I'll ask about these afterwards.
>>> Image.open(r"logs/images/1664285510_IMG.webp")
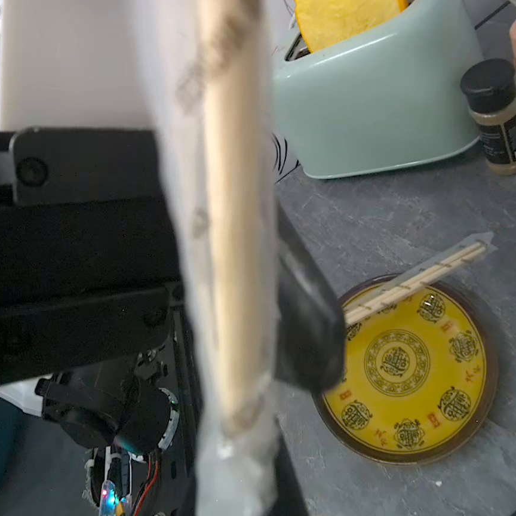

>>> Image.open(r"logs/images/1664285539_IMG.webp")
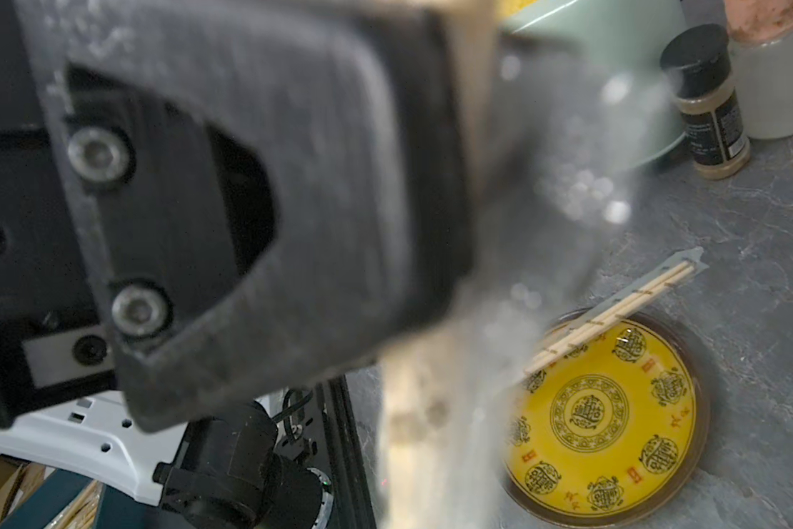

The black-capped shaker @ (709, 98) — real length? 108 millimeters.
